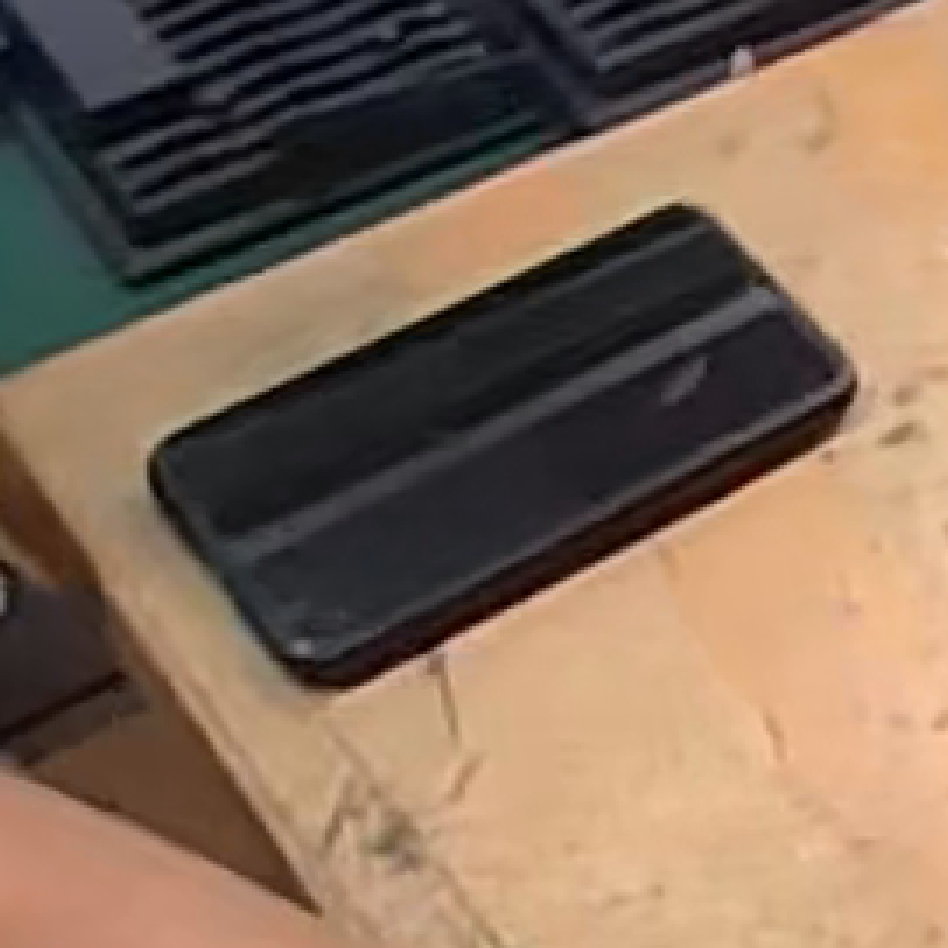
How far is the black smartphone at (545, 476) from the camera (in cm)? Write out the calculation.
Opposite edges: (216, 583), (790, 294)
Physical size across the line of sight ≈ 15.4 cm
Apparent size = √((790 − 216)² + (583 − 294)²) = 643 px
Focal length ≈ 2490 px
Distance = focal length × physical size / apparent size = 2490 × 15.4 / 643 = 59.6 cm
